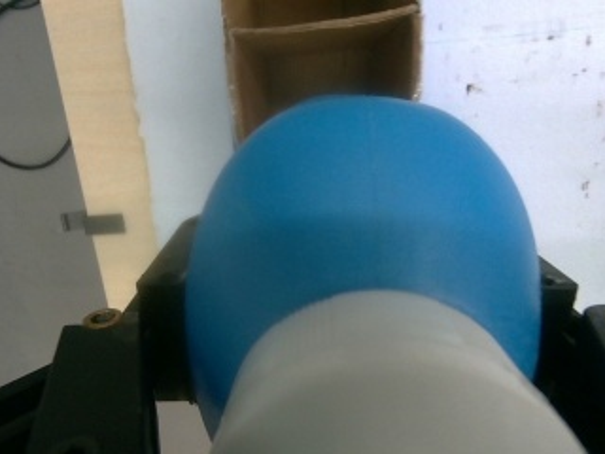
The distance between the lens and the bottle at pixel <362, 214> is 0.067 m.
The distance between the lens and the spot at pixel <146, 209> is 0.427 m.
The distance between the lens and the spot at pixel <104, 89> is 0.397 m.
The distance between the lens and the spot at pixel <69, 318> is 1.223 m.
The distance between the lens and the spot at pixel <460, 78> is 0.365 m.
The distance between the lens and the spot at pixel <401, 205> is 0.068 m.
